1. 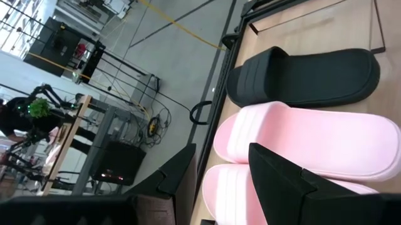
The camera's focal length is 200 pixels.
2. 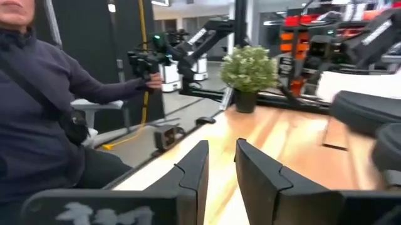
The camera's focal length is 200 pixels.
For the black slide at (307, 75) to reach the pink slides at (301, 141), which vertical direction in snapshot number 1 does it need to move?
down
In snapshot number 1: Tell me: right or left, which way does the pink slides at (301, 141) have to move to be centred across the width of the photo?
left
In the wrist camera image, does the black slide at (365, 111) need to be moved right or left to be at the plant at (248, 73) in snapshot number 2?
left
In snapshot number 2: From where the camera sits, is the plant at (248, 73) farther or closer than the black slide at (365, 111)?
farther
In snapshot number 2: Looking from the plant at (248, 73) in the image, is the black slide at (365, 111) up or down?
down
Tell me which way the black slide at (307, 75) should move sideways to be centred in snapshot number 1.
left
